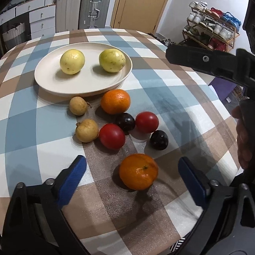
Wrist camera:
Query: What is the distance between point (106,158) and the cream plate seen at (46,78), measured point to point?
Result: Around 188 mm
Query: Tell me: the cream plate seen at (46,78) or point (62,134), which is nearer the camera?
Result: Point (62,134)
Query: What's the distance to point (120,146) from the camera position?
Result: Around 137 mm
